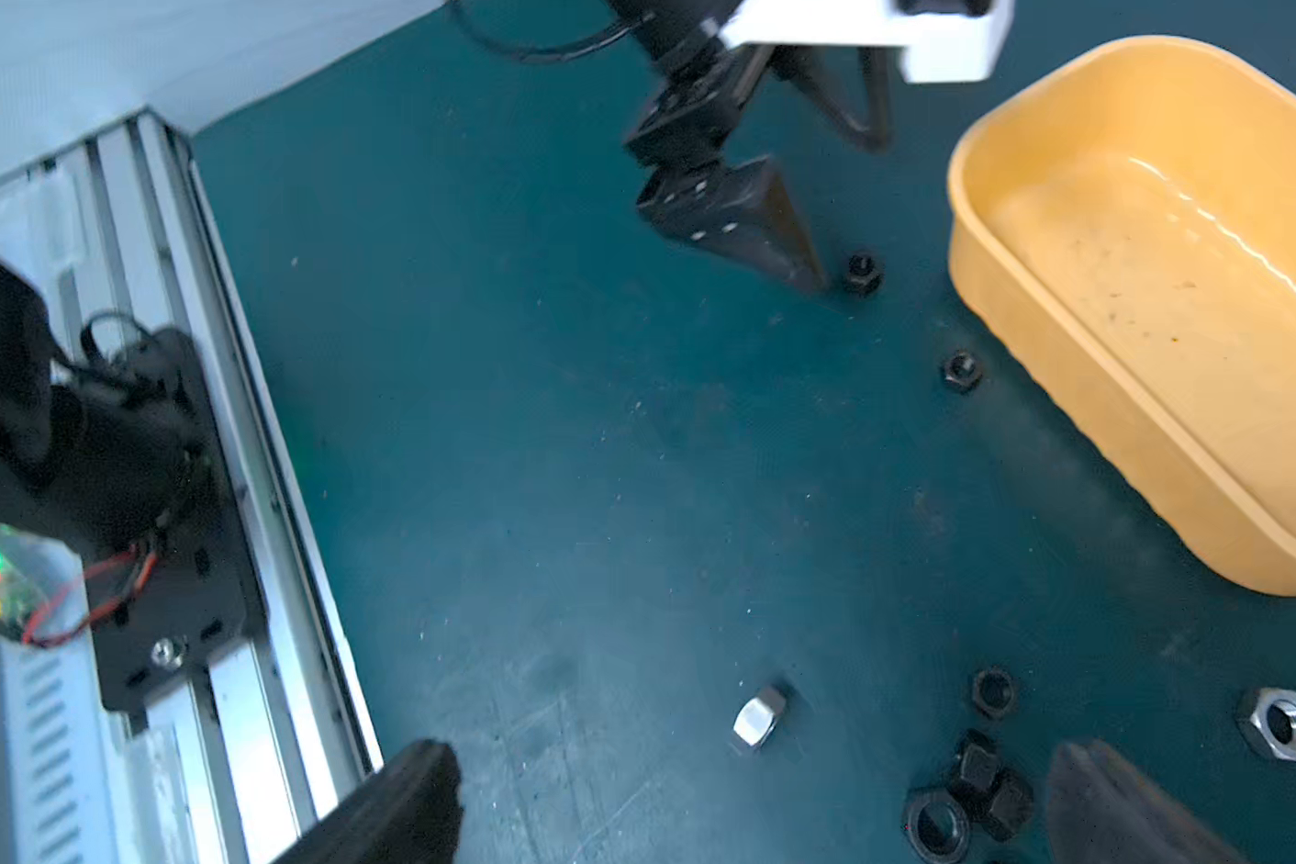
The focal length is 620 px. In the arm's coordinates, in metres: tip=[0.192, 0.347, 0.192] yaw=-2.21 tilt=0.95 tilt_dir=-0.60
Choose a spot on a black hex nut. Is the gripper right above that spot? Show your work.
Black hex nut: pixel (1009, 811)
Going straight down, the gripper lands at: (767, 782)
Gap right in the image: about 0.091 m
Gap up in the image: about -0.008 m
Image right, in the arm's axes = (cos(yaw), sin(yaw)) = (cos(-2.21), sin(-2.21)) = (-0.597, -0.803)
Image up, in the arm's axes = (-sin(yaw), cos(yaw)) = (0.803, -0.597)
Move = gap right * image right + gap up * image up = 0.091 * (-0.597, -0.803) + (-0.008) * (0.803, -0.597) = (-0.061, -0.068) m
Goal = tip + move = (0.192, 0.347) + (-0.061, -0.068) = (0.131, 0.279) m
Distance to move = sqrt((-0.061)^2 + (-0.068)^2) = 0.091 m
Lined up (within 0.02 m)? 0.091 >= 0.02, so no
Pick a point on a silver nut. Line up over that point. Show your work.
Silver nut: pixel (1278, 714)
Going straight down, the gripper lands at: (767, 782)
Gap right in the image: about 0.205 m
Gap up in the image: about 0.024 m
Image right, in the arm's axes = (cos(yaw), sin(yaw)) = (cos(-2.21), sin(-2.21)) = (-0.597, -0.803)
Image up, in the arm's axes = (-sin(yaw), cos(yaw)) = (0.803, -0.597)
Move = gap right * image right + gap up * image up = 0.205 * (-0.597, -0.803) + 0.024 * (0.803, -0.597) = (-0.103, -0.179) m
Goal = tip + move = (0.192, 0.347) + (-0.103, -0.179) = (0.089, 0.168) m
Distance to move = sqrt((-0.103)^2 + (-0.179)^2) = 0.207 m
Already lined up (within 0.02 m)? 0.207 >= 0.02, so no
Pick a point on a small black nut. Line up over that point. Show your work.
Small black nut: pixel (959, 366)
Going straight down, the gripper lands at: (767, 782)
Gap right in the image: about 0.102 m
Gap up in the image: about 0.181 m
Image right, in the arm's axes = (cos(yaw), sin(yaw)) = (cos(-2.21), sin(-2.21)) = (-0.597, -0.803)
Image up, in the arm's axes = (-sin(yaw), cos(yaw)) = (0.803, -0.597)
Move = gap right * image right + gap up * image up = 0.102 * (-0.597, -0.803) + 0.181 * (0.803, -0.597) = (0.084, -0.190) m
Goal = tip + move = (0.192, 0.347) + (0.084, -0.190) = (0.276, 0.157) m
Distance to move = sqrt(0.084^2 + (-0.190)^2) = 0.208 m
Already lined up (within 0.02 m)? 0.208 >= 0.02, so no
